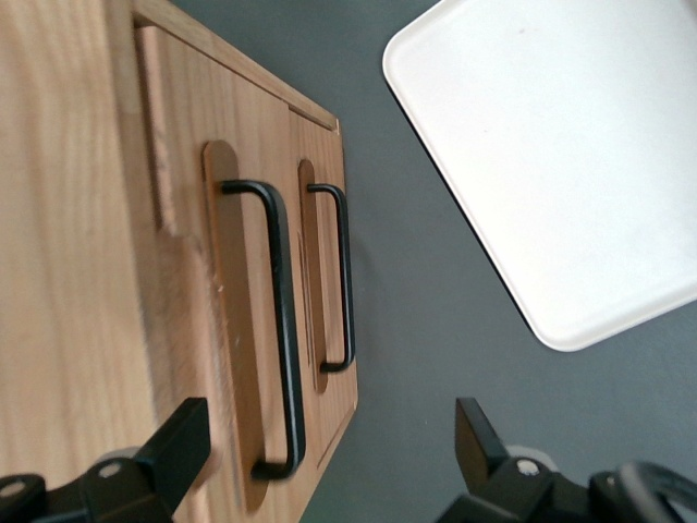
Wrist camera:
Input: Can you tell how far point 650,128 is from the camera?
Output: 397 millimeters
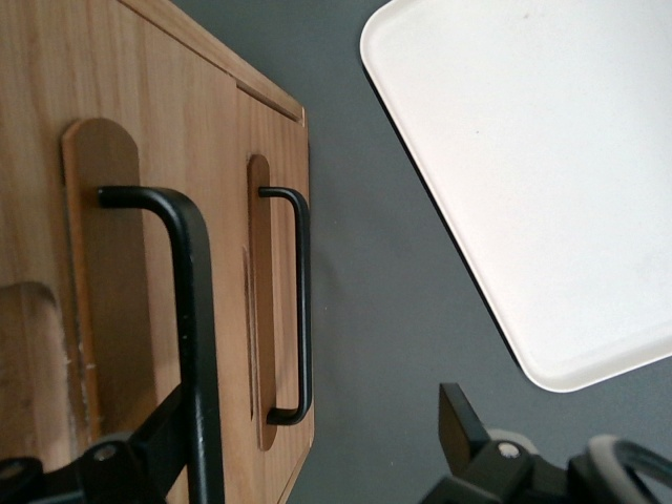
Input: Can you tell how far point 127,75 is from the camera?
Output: 138 millimeters
